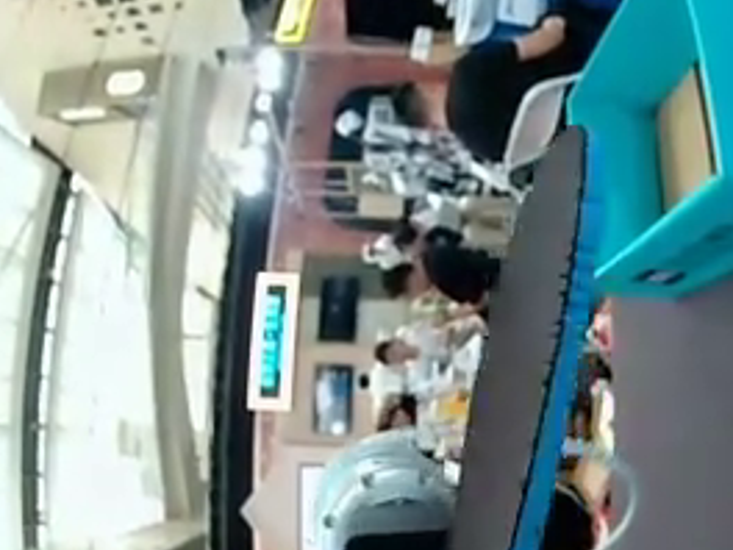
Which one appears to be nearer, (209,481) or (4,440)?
(4,440)

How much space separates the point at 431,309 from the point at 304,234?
3482 mm

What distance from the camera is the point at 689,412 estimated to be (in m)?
0.63

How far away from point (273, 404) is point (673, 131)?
6.32 meters

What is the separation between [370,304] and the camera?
21.567ft

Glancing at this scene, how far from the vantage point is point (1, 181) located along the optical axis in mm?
5401

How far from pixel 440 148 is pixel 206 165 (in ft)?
10.10

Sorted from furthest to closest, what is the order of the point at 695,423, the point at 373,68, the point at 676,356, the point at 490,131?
the point at 373,68, the point at 490,131, the point at 676,356, the point at 695,423

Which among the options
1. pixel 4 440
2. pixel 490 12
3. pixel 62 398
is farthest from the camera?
pixel 62 398

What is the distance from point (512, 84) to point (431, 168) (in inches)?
127.02

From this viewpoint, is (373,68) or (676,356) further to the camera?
(373,68)

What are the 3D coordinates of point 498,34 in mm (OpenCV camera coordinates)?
(615, -1260, 2797)

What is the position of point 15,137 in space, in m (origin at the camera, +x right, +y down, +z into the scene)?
(-4.010, -1.708, 5.666)

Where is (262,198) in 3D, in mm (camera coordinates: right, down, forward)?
(-1215, -900, 6705)

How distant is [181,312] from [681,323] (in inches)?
249.48

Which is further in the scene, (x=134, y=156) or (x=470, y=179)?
(x=134, y=156)

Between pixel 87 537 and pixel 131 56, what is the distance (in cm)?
530.8

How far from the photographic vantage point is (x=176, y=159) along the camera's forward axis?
6.32 meters

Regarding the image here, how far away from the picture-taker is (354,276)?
6612 mm

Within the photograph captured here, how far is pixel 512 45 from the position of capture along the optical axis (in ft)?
5.99

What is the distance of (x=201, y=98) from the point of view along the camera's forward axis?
6.39m

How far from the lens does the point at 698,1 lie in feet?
1.37

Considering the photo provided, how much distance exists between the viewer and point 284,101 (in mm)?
6551
